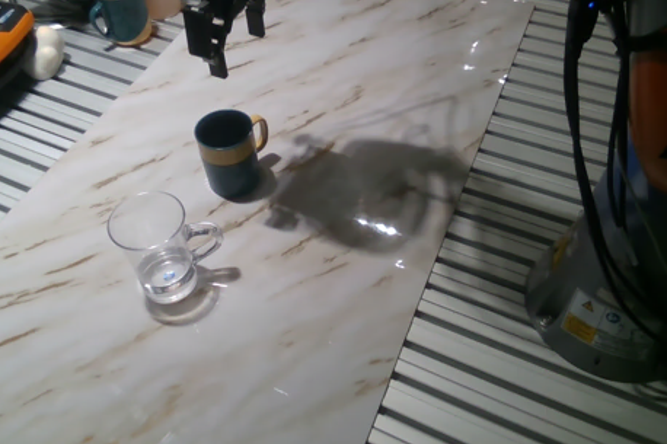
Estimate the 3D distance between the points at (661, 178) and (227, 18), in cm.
47.7
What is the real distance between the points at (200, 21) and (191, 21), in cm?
1.2
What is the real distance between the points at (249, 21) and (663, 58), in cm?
51.4
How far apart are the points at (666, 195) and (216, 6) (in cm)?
49.0
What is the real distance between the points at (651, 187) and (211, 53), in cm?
47.2
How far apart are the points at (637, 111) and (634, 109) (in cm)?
0.4
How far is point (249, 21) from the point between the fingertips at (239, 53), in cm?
4.7
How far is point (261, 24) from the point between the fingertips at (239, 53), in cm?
4.7
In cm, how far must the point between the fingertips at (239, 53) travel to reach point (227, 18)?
8.2
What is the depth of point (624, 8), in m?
0.510
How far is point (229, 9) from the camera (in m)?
0.754
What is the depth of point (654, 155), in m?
0.513
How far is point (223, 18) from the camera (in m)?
0.765
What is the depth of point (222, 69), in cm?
79.4
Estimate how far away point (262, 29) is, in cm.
84.9
